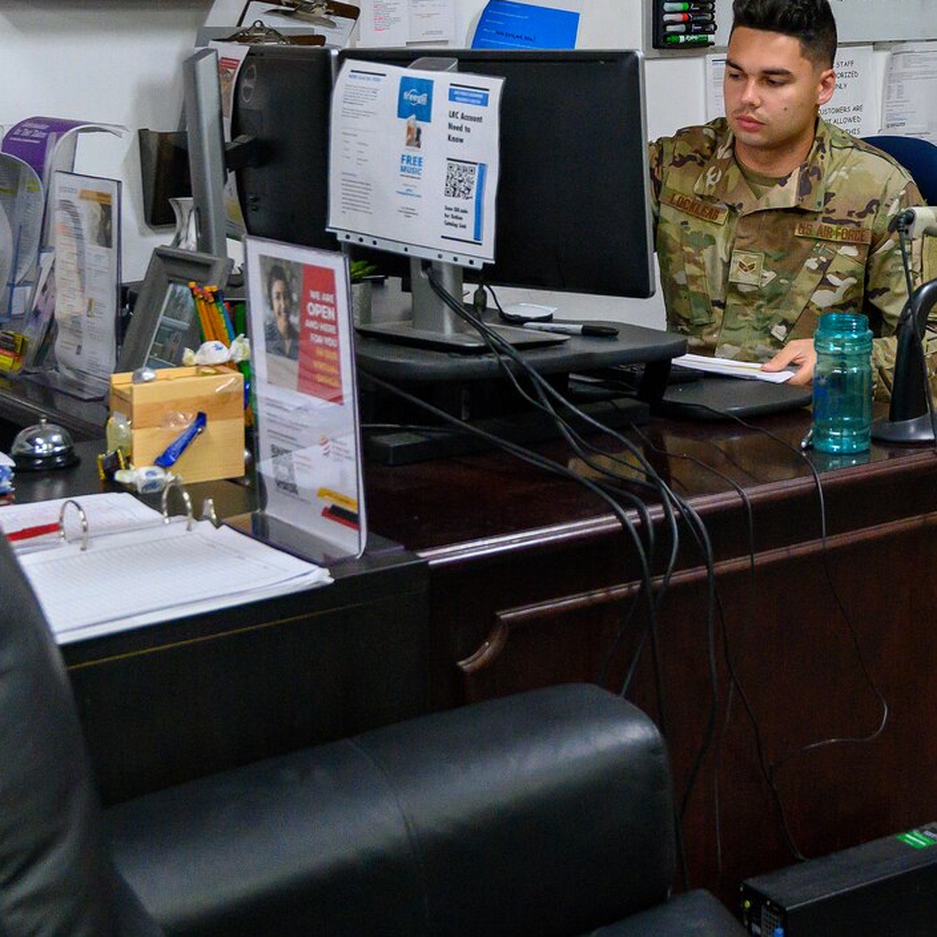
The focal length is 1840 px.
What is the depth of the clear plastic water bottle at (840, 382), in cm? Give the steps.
Edge pixels: (847, 311), (838, 454)
Physical span ~ 17.0 cm
Apparent span = sqrt((847 - 838)**2 + (454 - 311)**2) = 143 px
Distance = focal length * physical span / apparent span = 1840 * 17.0 / 143 = 218.7 cm
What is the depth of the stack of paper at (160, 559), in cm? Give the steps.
Edge pixels: (50, 627), (322, 567)
Physical span ~ 24.7 cm
Apparent span = sqrt((322 - 50)**2 + (627 - 567)**2) = 279 px
Distance = focal length * physical span / apparent span = 1840 * 24.7 / 279 = 162.9 cm
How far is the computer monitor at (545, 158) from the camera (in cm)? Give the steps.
Edge pixels: (341, 59), (641, 59)
Physical span ~ 34.6 cm
Apparent span = 641 - 341 = 300 px
Distance = focal length * physical span / apparent span = 1840 * 34.6 / 300 = 212.2 cm
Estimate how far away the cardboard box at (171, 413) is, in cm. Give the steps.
Edge pixels: (107, 424), (245, 424)
Physical span ~ 14.5 cm
Apparent span = 245 - 107 = 138 px
Distance = focal length * physical span / apparent span = 1840 * 14.5 / 138 = 193.3 cm
